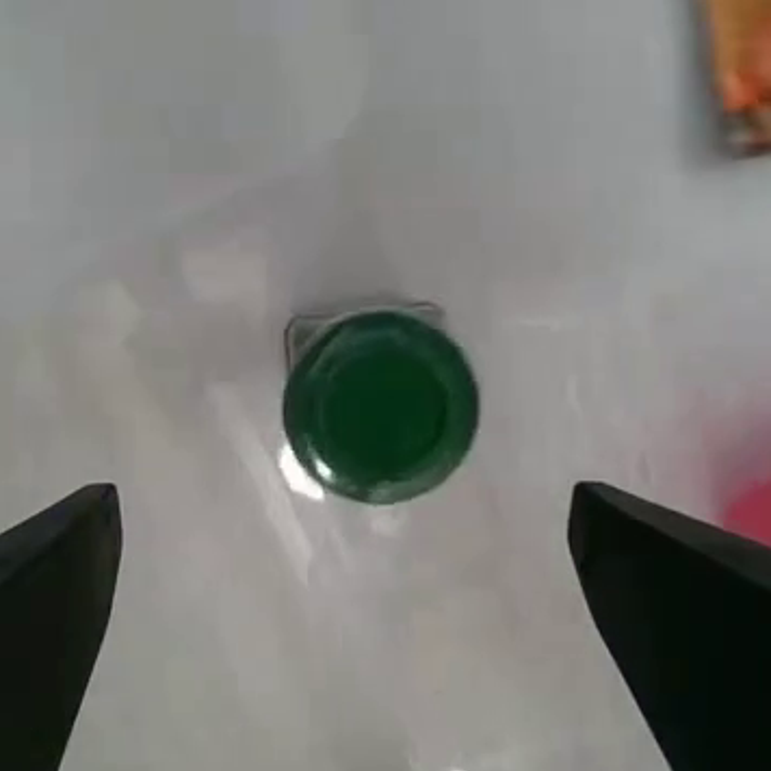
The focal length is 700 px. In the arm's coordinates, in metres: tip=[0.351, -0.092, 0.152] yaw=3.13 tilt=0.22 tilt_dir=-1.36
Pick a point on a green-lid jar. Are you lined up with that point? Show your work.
Green-lid jar: pixel (380, 406)
Where the gripper would land: (345, 451)
Offset right in the image: about 0.007 m
Offset up in the image: about 0.009 m
Image right, in the arm's axes = (cos(yaw), sin(yaw)) = (cos(3.13), sin(3.13)) = (-1.000, 0.012)
Image up, in the arm's axes = (-sin(yaw), cos(yaw)) = (-0.012, -1.000)
Move = offset right * image right + offset up * image up = 0.007 * (-1.000, 0.012) + 0.009 * (-0.012, -1.000) = (-0.007, -0.009) m
Goal = tip + move = (0.351, -0.092) + (-0.007, -0.009) = (0.344, -0.101) m
Length of the move = sqrt((-0.007)^2 + (-0.009)^2) = 0.011 m
Lined up (within 0.02 m)? 0.011 < 0.02, so yes
